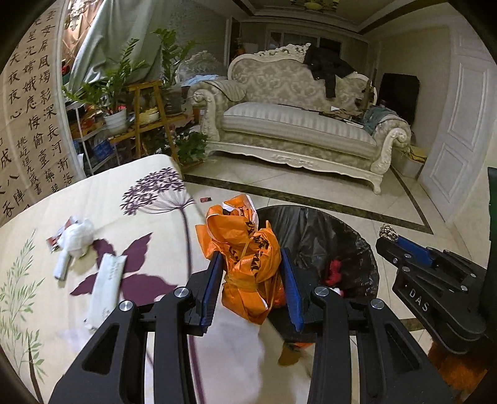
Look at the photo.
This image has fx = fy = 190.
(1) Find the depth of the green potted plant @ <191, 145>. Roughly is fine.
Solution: approx. 133 centimetres
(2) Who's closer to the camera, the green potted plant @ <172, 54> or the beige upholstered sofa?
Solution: the green potted plant
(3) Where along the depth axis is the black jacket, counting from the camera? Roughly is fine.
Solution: approx. 140 centimetres
